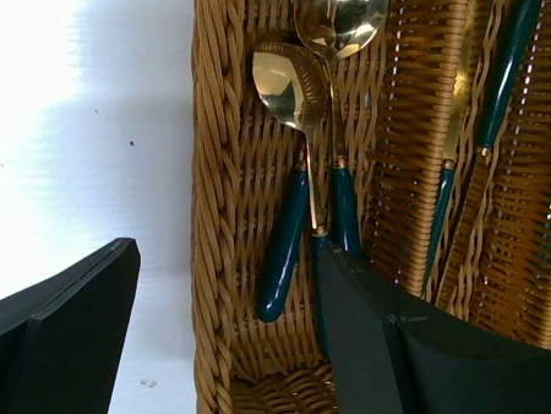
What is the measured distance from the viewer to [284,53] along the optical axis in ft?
0.734

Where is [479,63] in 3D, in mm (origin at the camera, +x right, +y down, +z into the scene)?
(112, -80, 271)

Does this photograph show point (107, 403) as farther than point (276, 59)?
No

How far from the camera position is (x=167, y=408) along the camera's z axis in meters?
0.273

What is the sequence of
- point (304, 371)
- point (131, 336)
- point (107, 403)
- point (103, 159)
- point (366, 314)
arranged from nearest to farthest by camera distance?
point (366, 314)
point (107, 403)
point (103, 159)
point (131, 336)
point (304, 371)

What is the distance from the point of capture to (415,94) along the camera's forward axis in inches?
8.84

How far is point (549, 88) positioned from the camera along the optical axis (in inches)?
10.15

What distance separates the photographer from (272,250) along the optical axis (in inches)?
9.81

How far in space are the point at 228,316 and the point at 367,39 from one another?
5.46 inches

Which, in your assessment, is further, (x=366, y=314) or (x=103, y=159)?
(x=103, y=159)

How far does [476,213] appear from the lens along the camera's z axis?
0.961ft

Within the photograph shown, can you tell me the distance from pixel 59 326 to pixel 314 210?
0.170 m

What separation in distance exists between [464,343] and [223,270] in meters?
0.131

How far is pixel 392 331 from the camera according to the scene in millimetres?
81

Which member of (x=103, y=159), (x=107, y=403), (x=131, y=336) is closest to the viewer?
(x=107, y=403)

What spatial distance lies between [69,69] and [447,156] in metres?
0.200

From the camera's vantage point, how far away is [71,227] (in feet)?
0.735

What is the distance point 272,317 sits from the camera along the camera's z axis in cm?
25.6

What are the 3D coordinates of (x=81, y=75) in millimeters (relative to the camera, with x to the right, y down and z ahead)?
(-86, -58, 206)

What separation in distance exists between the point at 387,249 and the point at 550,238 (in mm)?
87

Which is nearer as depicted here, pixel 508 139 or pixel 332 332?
pixel 332 332

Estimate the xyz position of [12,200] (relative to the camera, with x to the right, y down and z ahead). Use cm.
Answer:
(-12.0, -0.3, 21.1)

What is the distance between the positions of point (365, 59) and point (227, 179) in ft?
0.354
